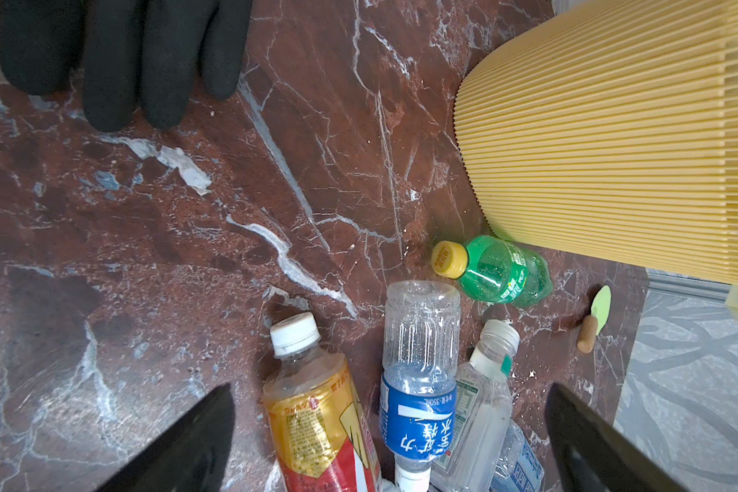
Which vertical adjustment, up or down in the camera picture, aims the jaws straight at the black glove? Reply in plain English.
Move up in the image.
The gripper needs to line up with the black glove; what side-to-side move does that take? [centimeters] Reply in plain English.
Just about 11.3 cm to the left.
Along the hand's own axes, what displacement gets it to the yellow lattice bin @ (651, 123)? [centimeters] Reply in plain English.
You'd move 16.9 cm to the right, 4.9 cm up and 14.4 cm forward.
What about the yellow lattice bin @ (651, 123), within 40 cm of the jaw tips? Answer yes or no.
yes
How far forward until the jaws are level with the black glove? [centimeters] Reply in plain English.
Roughly 13.8 cm.
